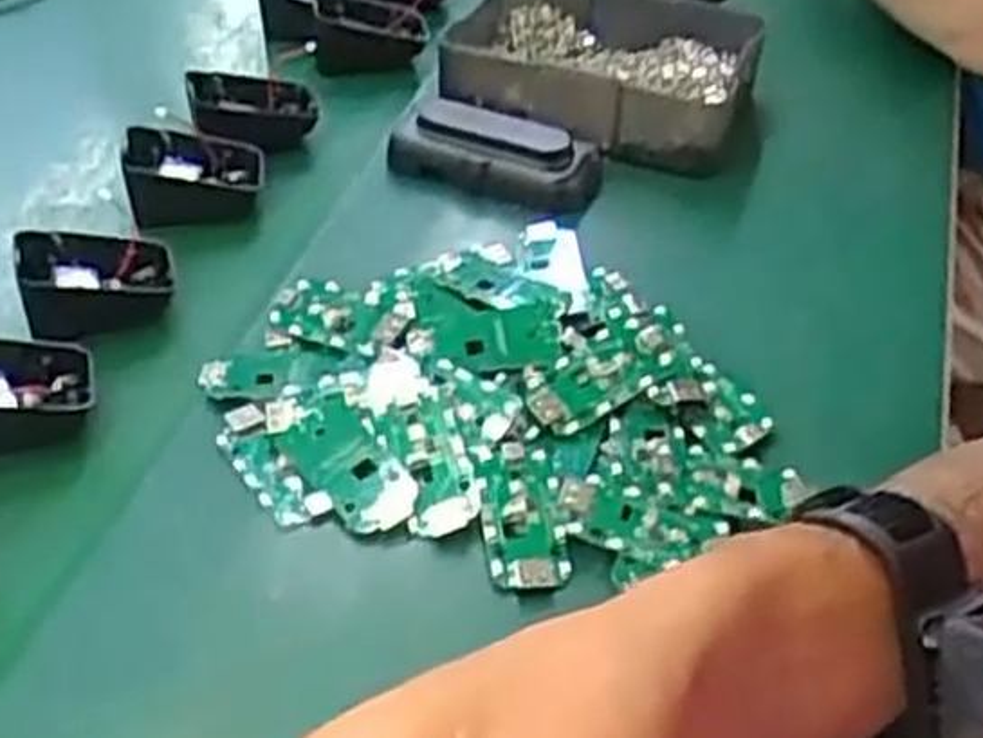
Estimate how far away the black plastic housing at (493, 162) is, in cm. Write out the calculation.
Endpoints: (392, 130), (601, 184)
Real size ≈ 11.0 cm
Size in the image = √((601 − 392)² + (184 − 130)²) = 216 px
Focal length ≈ 1290 px
Depth = focal length × real size / size in the image = 1290 × 11.0 / 216 = 65.7 cm
